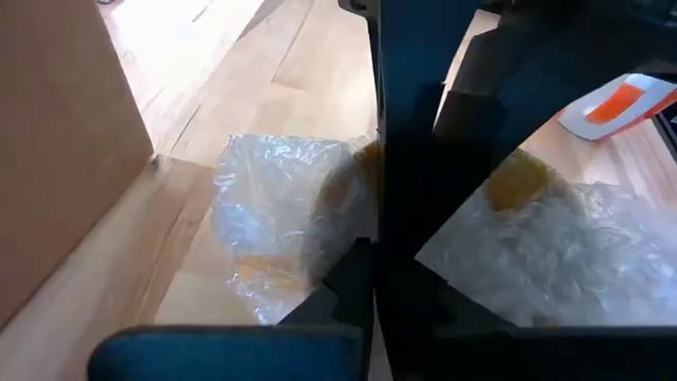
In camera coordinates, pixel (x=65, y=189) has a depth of 6.5 inches.
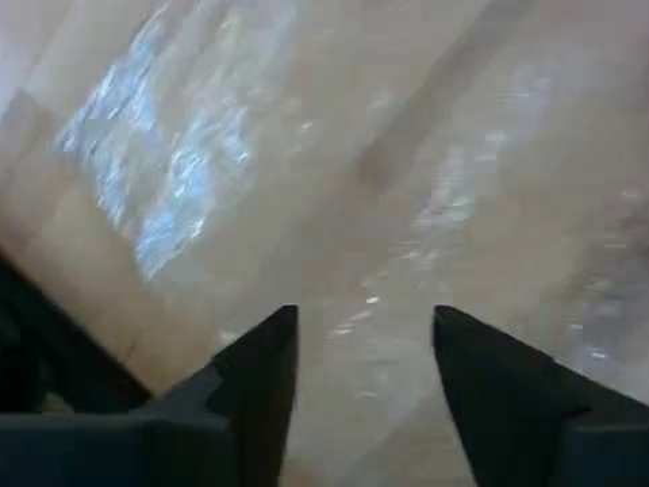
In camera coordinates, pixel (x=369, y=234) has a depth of 7.2 inches.
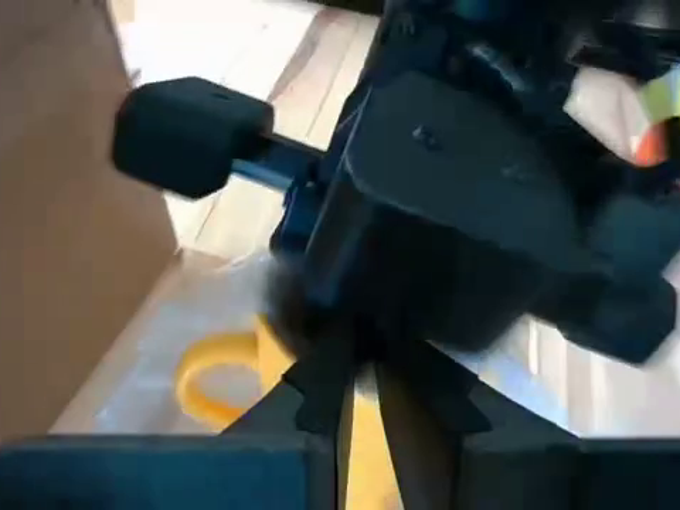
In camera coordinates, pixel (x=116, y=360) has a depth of 10.2 inches.
